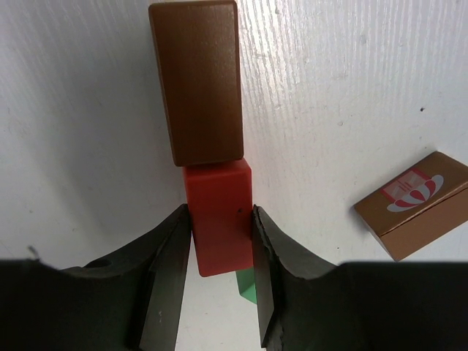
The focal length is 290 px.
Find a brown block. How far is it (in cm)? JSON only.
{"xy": [195, 34], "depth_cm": 9.7}
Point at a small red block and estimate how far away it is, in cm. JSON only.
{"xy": [218, 188], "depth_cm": 12.5}
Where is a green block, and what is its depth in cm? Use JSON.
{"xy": [246, 278], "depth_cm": 16.7}
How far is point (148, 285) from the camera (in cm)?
7.2
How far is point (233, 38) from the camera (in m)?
0.100
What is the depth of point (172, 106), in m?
0.107
